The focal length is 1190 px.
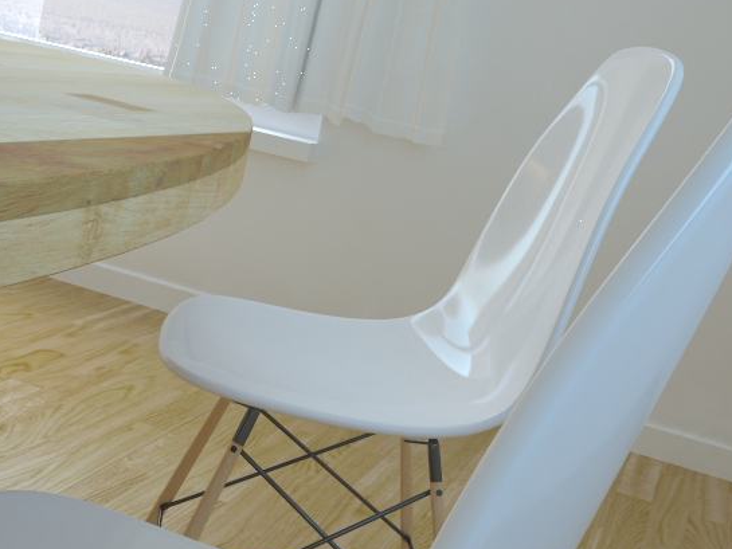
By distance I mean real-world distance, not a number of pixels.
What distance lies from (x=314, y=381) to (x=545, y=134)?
1.45ft

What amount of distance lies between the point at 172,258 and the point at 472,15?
3.42 feet

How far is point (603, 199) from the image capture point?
1282 millimetres

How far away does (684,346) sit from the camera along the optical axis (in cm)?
50

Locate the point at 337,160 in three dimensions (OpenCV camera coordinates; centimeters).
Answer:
(-7, -29, 304)

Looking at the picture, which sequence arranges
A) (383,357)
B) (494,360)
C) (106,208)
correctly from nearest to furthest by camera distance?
(106,208), (494,360), (383,357)

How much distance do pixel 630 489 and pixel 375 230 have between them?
888 mm

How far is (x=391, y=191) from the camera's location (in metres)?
3.01

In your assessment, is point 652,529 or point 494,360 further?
point 652,529

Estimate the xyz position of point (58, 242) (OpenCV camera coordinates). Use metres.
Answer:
(-0.20, -0.02, 0.77)

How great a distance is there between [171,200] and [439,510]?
1.77 ft

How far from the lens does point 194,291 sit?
3.21 metres

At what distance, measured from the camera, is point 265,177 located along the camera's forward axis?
3.11 meters

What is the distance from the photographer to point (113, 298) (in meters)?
3.27

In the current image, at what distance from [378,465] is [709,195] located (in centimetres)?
210

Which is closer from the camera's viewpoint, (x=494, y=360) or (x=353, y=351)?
(x=494, y=360)

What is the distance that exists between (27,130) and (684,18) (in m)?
2.13

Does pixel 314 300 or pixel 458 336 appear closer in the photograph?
pixel 458 336

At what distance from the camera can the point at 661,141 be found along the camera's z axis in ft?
9.14

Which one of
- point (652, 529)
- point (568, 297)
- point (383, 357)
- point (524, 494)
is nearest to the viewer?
point (524, 494)

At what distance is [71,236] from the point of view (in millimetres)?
787

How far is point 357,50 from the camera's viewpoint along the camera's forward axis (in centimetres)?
285

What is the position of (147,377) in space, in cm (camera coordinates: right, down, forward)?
(-49, 23, 268)
